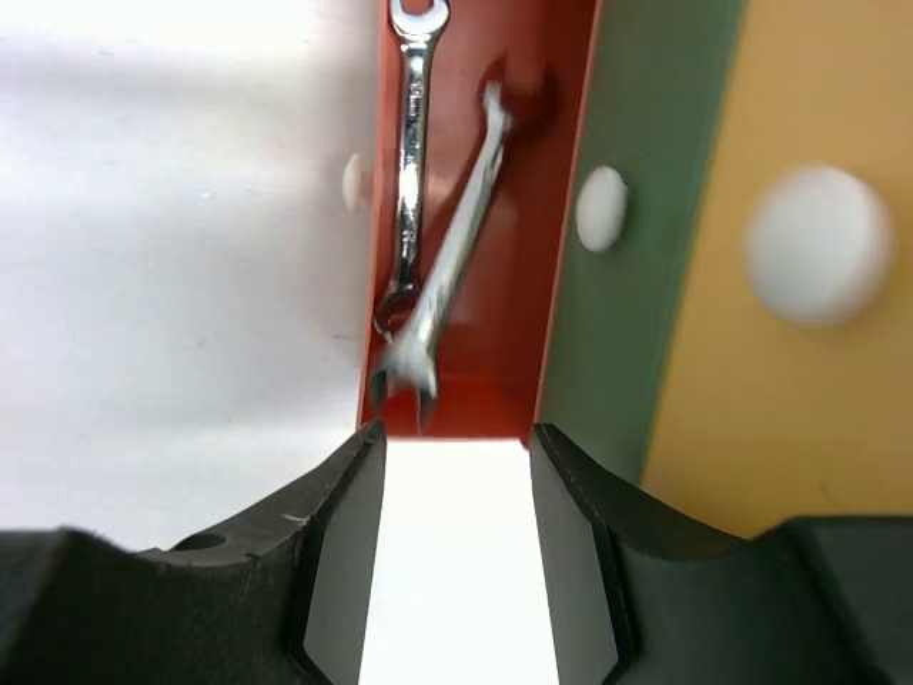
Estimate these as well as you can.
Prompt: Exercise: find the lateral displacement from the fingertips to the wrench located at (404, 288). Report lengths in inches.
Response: In the left-right direction, the wrench located at (404, 288) is displaced from the claw by 0.9 in to the left.

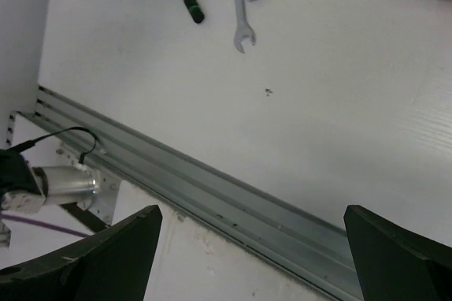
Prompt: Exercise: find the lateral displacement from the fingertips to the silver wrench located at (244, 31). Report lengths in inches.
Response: In the left-right direction, the silver wrench located at (244, 31) is displaced from the claw by 0.4 in to the left.

